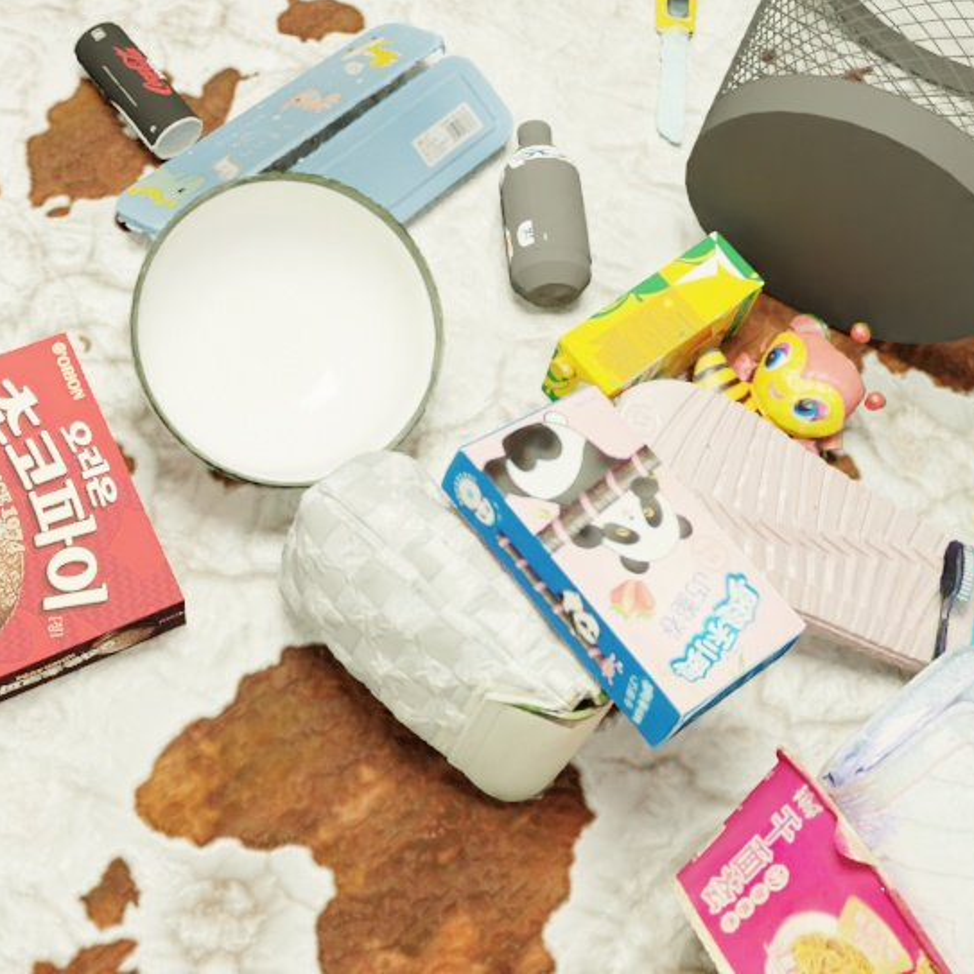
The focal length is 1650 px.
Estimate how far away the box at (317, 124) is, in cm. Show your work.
Edge pixels: (139, 234), (440, 38)
Actual size ≈ 19.7 cm
Size in pixels = √((440 - 139)² + (234 - 38)²) = 359 px
Distance from the camera = focal length × actual size / size in pixels = 1650 × 19.7 / 359 = 90.5 cm
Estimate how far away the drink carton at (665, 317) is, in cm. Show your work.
Edge pixels: (552, 400), (749, 265)
Actual size ≈ 12.9 cm
Size in pixels = √((749 - 552)² + (400 - 265)²) = 239 px
Distance from the camera = focal length × actual size / size in pixels = 1650 × 12.9 / 239 = 89.1 cm
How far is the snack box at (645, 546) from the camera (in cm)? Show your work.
Edge pixels: (510, 424), (731, 693)
Actual size ≈ 15.5 cm
Size in pixels = √((731 - 510)² + (693 - 424)²) = 348 px
Distance from the camera = focal length × actual size / size in pixels = 1650 × 15.5 / 348 = 73.5 cm
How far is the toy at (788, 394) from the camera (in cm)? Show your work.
Edge pixels: (694, 363), (841, 447)
Actual size ≈ 9.2 cm
Size in pixels = √((841 - 694)² + (447 - 363)²) = 169 px
Distance from the camera = focal length × actual size / size in pixels = 1650 × 9.2 / 169 = 89.8 cm
